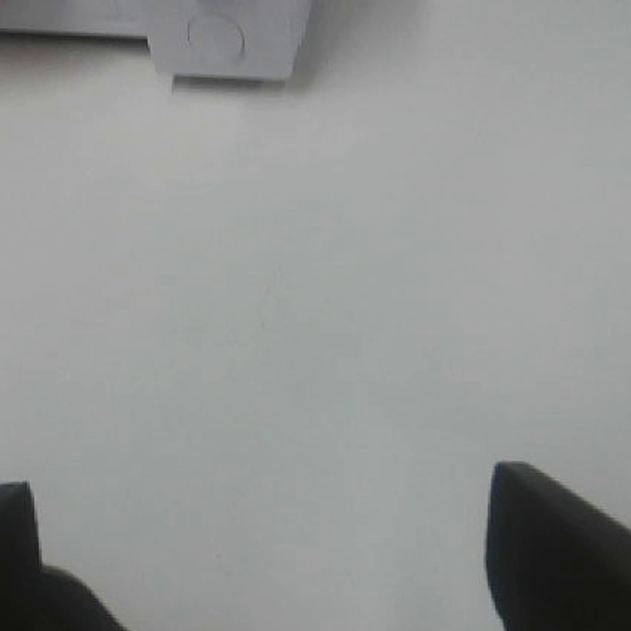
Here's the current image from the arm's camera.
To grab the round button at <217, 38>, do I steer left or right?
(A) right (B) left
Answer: B
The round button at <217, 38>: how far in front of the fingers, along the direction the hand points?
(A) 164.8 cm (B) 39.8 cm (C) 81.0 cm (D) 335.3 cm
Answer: B
